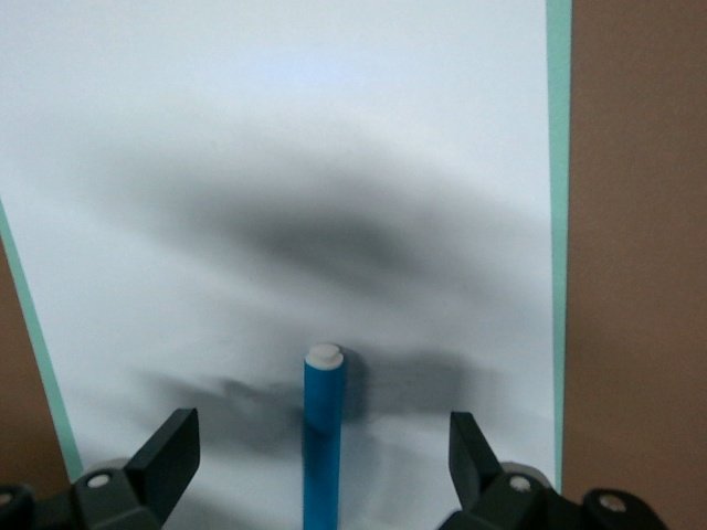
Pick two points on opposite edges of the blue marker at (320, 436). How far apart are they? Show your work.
Actual span ≈ 1.5 cm
Edges: (303, 436), (339, 437)
Apparent span = sqrt((339 - 303)^2 + (437 - 436)^2) = 36 px
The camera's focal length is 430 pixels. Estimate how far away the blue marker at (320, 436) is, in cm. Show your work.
Depth = focal length * actual span / apparent span = 430 * 1.5 / 36 = 17.9 cm
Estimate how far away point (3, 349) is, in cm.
17.8
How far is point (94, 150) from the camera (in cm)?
15.9
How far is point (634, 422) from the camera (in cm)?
18.4
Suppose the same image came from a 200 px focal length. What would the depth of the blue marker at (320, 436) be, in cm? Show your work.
Depth = focal length * actual span / apparent span = 200 * 1.5 / 36 = 8.3 cm
